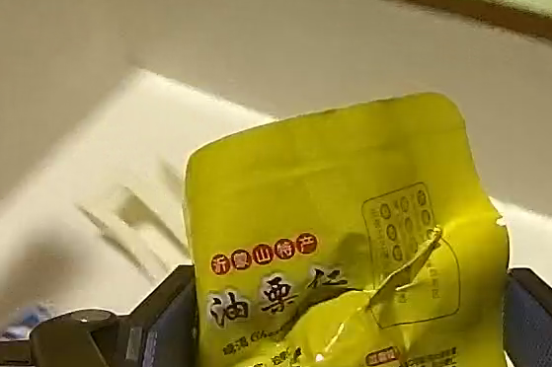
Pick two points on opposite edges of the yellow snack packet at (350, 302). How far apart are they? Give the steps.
Actual size ≈ 5.0 cm
Opposite edges: (199, 325), (506, 280)
Size in pixels = √((506 − 199)² + (325 − 280)²) = 310 px
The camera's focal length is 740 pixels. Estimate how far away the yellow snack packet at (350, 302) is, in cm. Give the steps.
Depth = focal length × actual size ÷ size in pixels = 740 × 5.0 ÷ 310 = 11.9 cm
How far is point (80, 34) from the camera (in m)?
0.390
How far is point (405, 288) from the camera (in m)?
0.115
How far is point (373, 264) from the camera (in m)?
0.116
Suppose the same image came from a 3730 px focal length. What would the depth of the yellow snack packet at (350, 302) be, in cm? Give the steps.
Depth = focal length × actual size ÷ size in pixels = 3730 × 5.0 ÷ 310 = 60.2 cm
